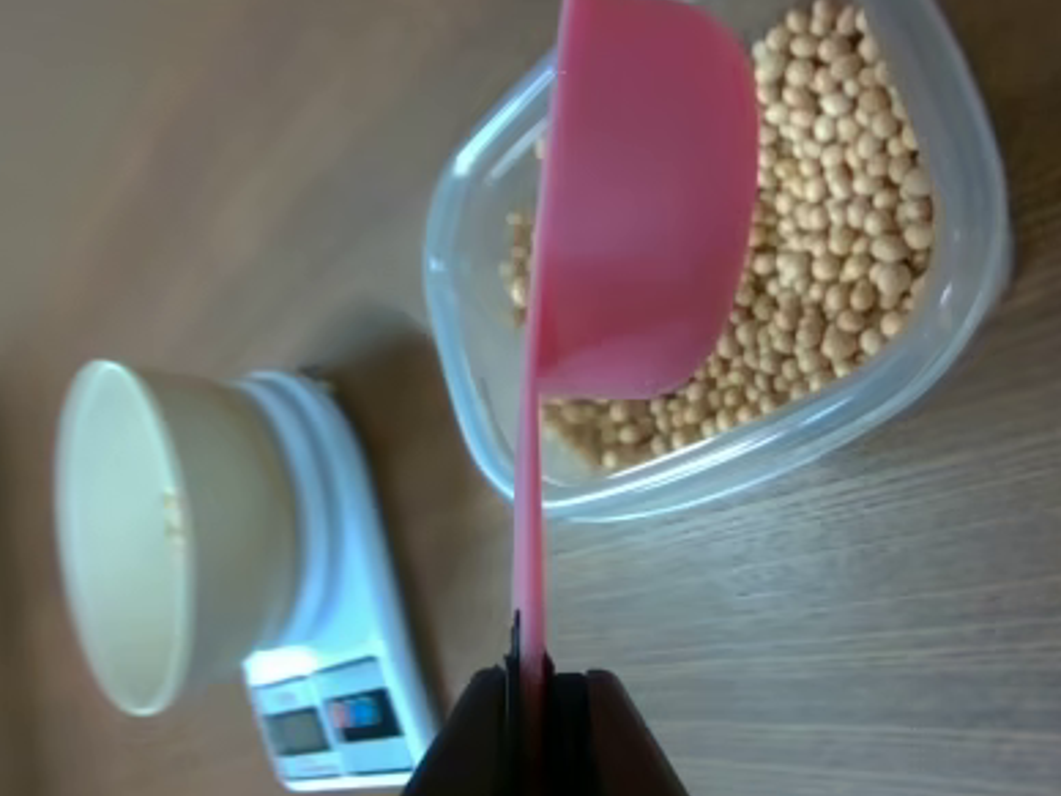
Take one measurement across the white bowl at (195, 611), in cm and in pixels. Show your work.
True size ≈ 13.4 cm
Edges: (162, 377), (193, 687)
Apparent size = √((193 - 162)² + (687 - 377)²) = 312 px
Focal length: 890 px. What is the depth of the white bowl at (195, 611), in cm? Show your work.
Depth = focal length · true size / apparent size = 890 · 13.4 / 312 = 38.2 cm
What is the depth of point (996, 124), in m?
0.221
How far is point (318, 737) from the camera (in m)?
0.460
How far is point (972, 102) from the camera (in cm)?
16.1
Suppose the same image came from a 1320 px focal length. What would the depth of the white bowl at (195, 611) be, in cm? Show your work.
Depth = focal length · true size / apparent size = 1320 · 13.4 / 312 = 56.7 cm
